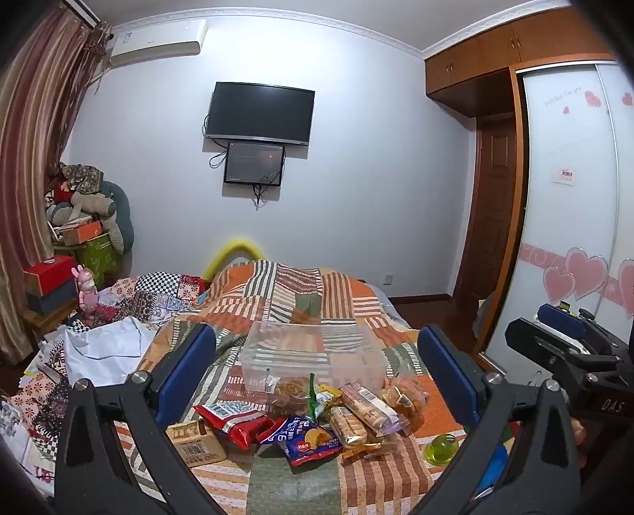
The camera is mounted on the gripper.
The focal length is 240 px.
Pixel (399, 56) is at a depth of 1596 millimeters.
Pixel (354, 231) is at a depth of 1939 millimeters.
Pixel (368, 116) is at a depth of 1701 millimeters.
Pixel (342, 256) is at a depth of 1972 millimeters.
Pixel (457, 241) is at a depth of 2267 millimeters.
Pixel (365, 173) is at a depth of 1827 millimeters.
